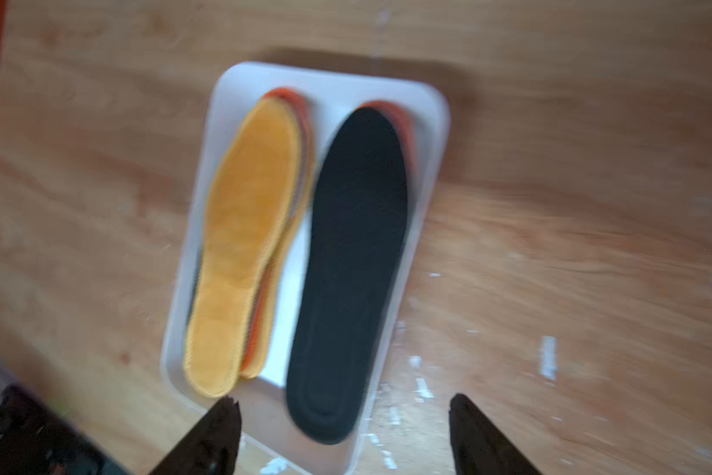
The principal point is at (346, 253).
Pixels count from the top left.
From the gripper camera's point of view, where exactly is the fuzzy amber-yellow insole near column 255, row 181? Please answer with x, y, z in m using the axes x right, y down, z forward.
(-0.072, -0.050, 0.239)

